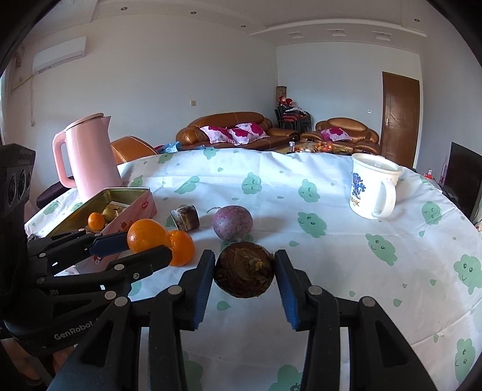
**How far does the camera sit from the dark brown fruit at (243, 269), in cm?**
The dark brown fruit at (243, 269) sits about 10.7 cm away.

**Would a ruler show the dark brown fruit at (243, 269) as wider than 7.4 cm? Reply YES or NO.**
NO

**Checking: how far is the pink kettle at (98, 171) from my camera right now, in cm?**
Around 35.3 cm.

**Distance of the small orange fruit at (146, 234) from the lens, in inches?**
Roughly 5.2 in from the viewpoint.

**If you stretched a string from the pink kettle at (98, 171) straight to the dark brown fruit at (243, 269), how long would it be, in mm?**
Somewhere around 459 mm.

